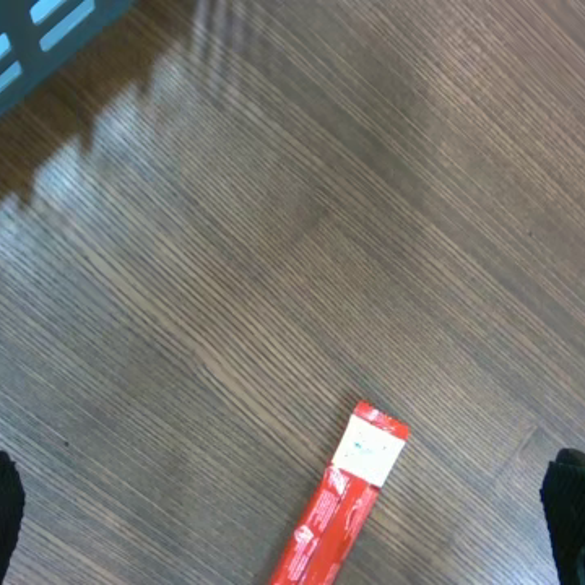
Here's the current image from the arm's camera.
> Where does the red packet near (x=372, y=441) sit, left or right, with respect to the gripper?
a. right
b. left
a. right
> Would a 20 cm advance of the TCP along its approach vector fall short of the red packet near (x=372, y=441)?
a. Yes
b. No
b. No
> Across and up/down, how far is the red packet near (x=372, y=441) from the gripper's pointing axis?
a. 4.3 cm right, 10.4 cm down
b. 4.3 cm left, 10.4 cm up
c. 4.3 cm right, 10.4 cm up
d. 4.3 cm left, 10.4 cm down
a. 4.3 cm right, 10.4 cm down
